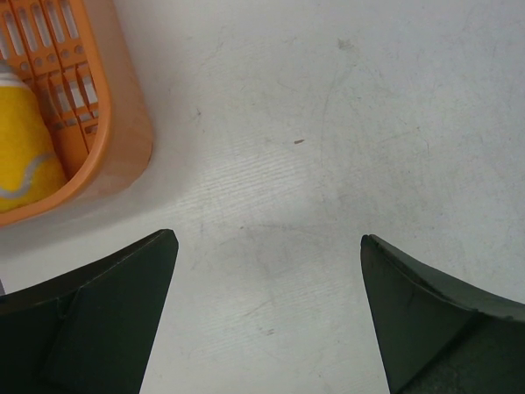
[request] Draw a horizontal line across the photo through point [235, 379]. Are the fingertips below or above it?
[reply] above
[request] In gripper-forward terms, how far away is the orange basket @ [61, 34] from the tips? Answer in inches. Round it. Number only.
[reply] 12
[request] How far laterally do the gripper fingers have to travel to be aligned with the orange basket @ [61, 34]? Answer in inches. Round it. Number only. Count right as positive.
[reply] -10
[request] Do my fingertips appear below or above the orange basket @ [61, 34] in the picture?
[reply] below
